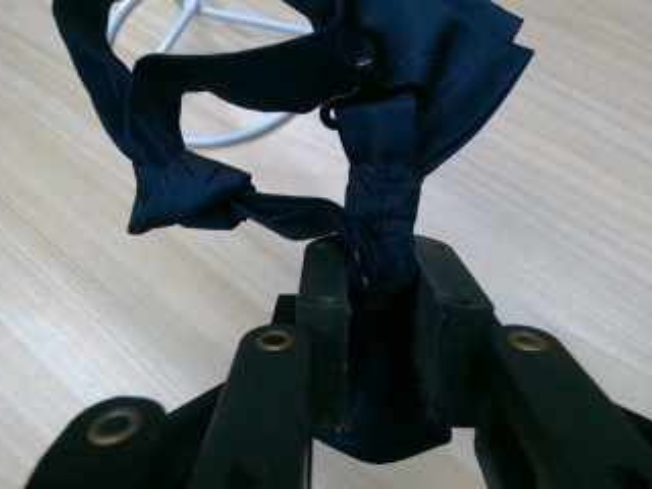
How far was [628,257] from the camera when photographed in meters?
0.20

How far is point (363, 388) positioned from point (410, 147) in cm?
4.9

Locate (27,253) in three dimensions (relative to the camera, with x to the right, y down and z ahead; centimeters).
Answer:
(-14.9, 0.5, 22.3)

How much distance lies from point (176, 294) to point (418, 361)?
152 millimetres

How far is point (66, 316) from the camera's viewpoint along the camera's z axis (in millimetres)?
210

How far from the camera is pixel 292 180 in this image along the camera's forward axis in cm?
22.4

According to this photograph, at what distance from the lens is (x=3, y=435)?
19.4 centimetres

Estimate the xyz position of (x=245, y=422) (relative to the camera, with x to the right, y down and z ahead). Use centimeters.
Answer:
(-1.0, 2.2, 5.4)

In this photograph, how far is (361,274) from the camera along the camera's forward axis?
8.9 centimetres

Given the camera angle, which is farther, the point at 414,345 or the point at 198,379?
the point at 198,379

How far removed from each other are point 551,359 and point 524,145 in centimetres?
18.2

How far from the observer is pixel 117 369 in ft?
0.65

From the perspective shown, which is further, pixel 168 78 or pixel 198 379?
pixel 198 379

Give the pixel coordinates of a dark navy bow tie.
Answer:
(353, 133)

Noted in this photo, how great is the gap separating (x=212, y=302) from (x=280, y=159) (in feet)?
0.26

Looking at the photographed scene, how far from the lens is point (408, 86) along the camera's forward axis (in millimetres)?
87

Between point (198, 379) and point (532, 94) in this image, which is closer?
point (198, 379)

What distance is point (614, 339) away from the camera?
0.19 metres
